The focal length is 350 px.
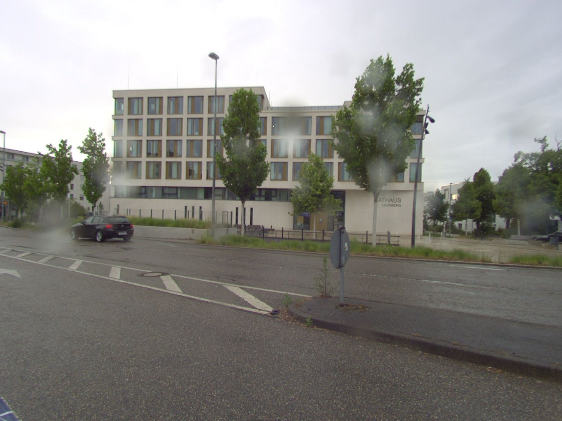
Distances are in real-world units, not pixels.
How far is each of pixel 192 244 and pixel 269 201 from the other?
1636 inches

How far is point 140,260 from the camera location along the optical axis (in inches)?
450

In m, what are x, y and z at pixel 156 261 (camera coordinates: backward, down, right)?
(-11.20, 1.63, -4.09)

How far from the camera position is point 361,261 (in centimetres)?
1191

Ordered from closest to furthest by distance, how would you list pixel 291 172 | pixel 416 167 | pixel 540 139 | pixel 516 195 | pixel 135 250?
pixel 135 250 < pixel 416 167 < pixel 516 195 < pixel 291 172 < pixel 540 139

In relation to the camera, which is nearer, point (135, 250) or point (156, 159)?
point (135, 250)

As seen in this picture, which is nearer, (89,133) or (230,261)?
(230,261)

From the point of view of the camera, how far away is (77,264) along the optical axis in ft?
34.0

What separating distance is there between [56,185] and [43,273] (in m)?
23.2

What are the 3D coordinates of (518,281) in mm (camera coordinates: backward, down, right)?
(-8302, 1547, 5316)

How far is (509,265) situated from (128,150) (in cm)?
5344

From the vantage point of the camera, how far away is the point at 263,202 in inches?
2089

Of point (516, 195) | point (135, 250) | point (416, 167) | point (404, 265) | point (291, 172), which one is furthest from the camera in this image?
point (291, 172)

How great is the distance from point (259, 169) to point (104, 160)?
546 inches

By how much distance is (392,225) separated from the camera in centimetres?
5114

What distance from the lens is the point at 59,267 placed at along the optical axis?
968 cm

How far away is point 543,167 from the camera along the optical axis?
178 feet

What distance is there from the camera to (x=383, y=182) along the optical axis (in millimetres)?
15365

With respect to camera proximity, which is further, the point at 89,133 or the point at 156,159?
the point at 156,159

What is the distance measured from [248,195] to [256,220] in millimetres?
34590

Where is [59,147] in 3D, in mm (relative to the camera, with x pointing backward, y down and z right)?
(-28168, -5127, -18680)

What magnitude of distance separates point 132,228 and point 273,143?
36598 mm

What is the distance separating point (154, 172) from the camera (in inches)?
2095
